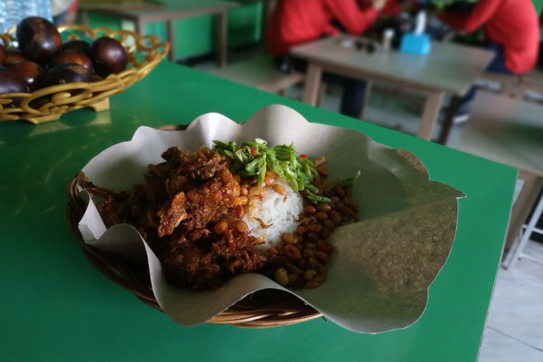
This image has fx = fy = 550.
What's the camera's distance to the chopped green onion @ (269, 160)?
About 444 millimetres.
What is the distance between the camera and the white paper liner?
About 400 millimetres.
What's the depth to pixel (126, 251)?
About 374 millimetres.
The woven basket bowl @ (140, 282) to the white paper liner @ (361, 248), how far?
About 156 millimetres.
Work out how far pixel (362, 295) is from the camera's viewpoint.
About 371 millimetres.
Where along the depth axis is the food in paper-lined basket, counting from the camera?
About 418 millimetres.
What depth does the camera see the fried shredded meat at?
About 395 millimetres.
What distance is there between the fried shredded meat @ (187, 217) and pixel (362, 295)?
About 133 millimetres.
